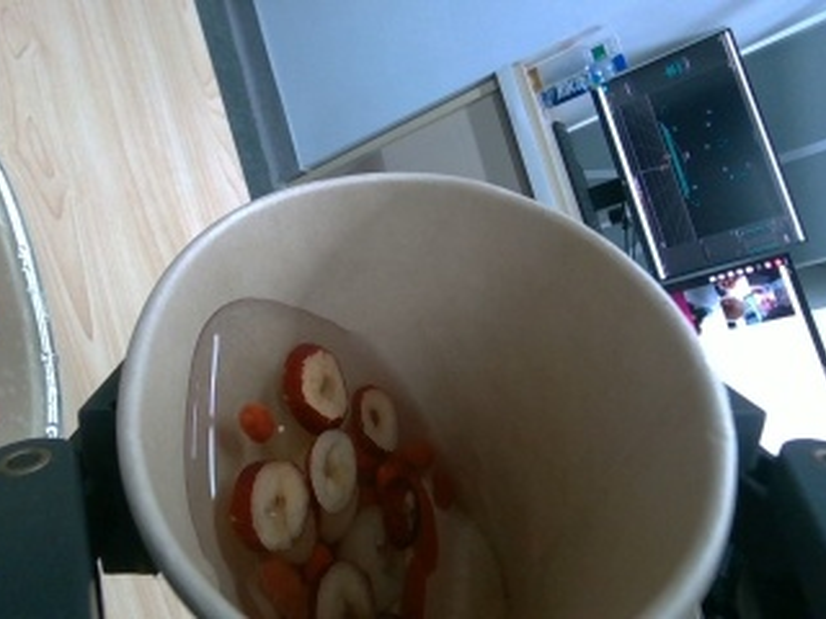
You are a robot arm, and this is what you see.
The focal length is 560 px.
Question: Where along the depth axis is the tan paper cup, counting from the camera?
Answer: Looking through the camera, the tan paper cup is about 131 mm away.

Question: How long is the monitor in actual size?
Answer: The true length of the monitor, not its pixel size, is 590 mm.

Question: Give me the depth of the monitor.
Answer: From the lens, the monitor is about 1501 mm away.

